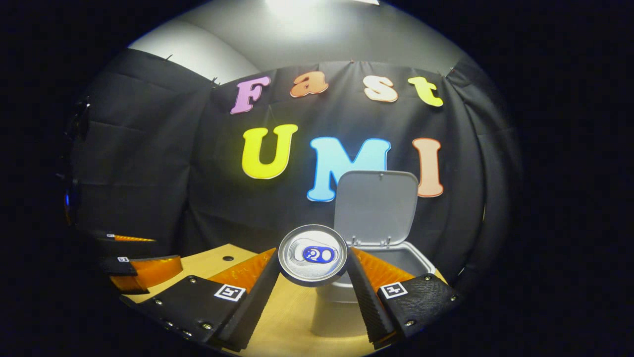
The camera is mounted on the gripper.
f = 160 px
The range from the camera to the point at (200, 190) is 774 mm.
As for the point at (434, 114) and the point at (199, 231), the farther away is the point at (199, 231).
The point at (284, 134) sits 701 mm from the camera.
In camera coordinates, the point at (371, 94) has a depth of 642 mm.
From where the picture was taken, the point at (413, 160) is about 574 mm away.
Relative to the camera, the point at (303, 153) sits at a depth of 679 mm.
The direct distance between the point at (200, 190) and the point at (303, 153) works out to 673 mm.
